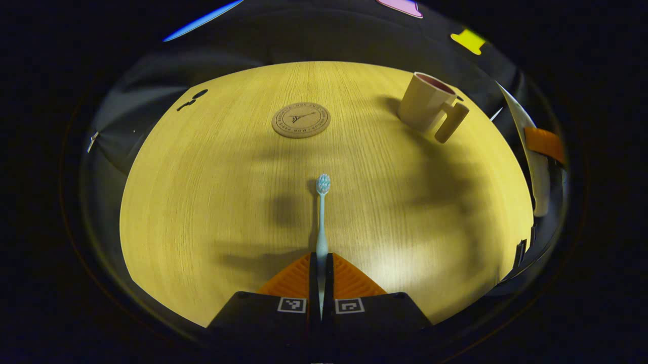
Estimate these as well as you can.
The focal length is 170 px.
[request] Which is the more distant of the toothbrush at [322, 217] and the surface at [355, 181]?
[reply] the surface at [355, 181]
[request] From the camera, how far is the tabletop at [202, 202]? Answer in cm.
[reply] approximately 16.8 centimetres
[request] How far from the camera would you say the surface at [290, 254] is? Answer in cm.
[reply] approximately 15.0 centimetres
